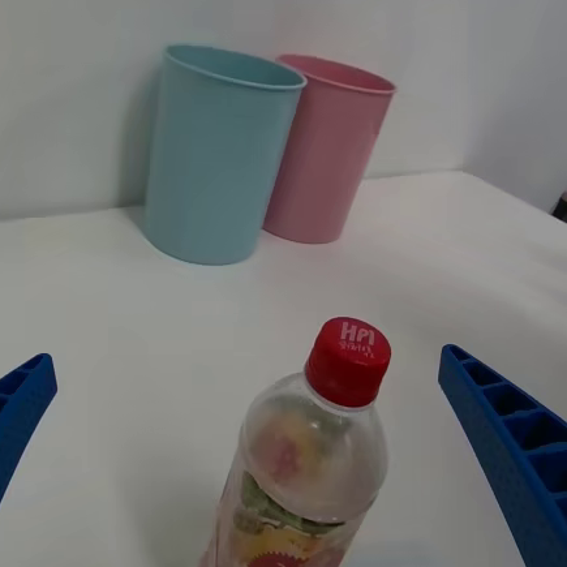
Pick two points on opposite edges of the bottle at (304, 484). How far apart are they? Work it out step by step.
Physical span ≈ 6.6 cm
Edge pixels: (232, 462), (371, 505)
Apparent span = sqrt((371 - 232)^2 + (505 - 462)^2) = 145 px
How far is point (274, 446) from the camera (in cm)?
21.5
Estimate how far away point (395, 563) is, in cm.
34.2
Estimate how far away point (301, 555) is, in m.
0.221
